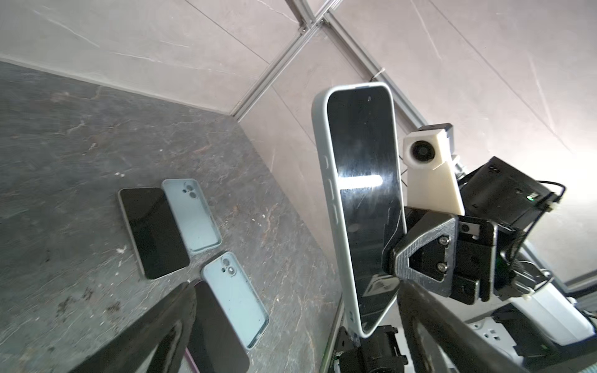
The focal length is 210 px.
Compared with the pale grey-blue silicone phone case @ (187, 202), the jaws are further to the right in the image.
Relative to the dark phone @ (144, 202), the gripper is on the right.
